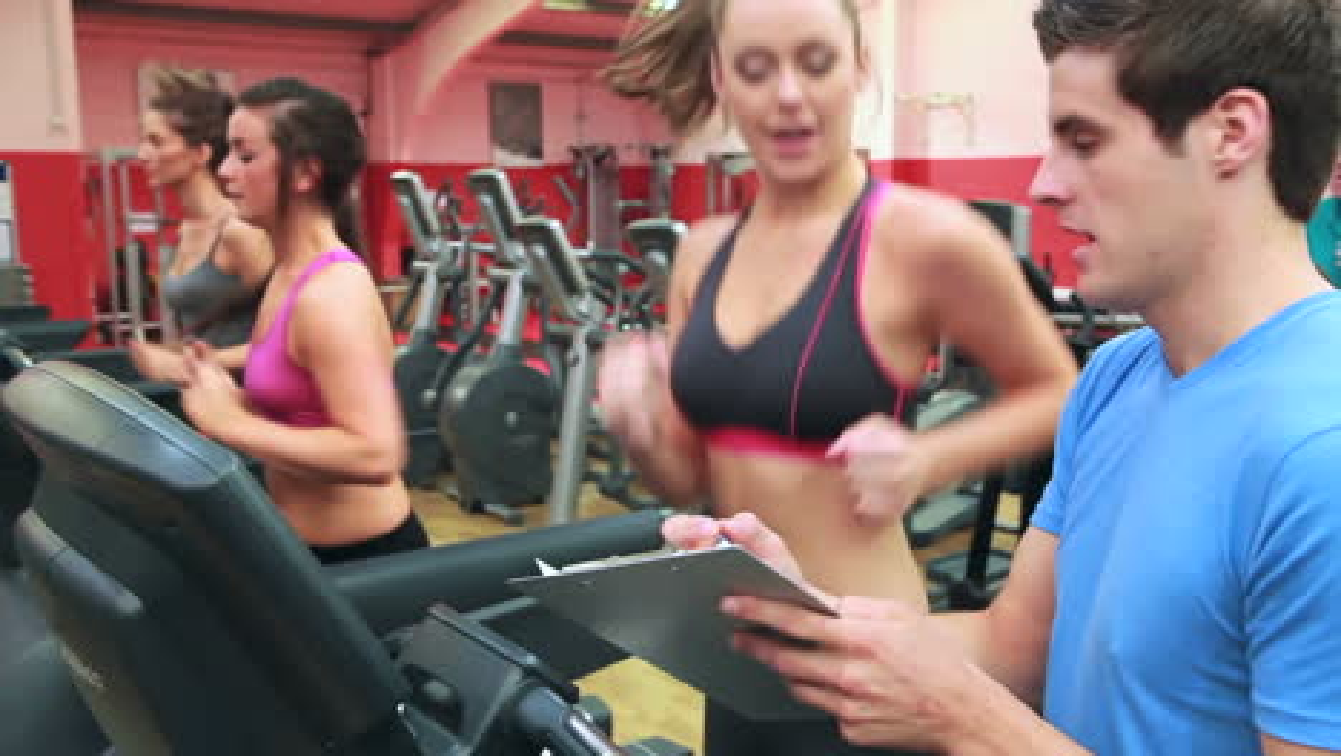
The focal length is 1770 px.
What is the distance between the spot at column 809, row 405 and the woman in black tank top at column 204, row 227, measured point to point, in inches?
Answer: 73.6
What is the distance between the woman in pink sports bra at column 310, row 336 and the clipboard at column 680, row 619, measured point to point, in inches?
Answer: 37.3
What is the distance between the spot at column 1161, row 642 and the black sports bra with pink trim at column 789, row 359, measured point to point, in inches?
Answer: 22.6
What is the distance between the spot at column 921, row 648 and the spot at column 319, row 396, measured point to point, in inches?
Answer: 44.9
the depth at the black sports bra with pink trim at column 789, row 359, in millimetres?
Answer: 1919
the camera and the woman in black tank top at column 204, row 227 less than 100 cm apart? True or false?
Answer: False
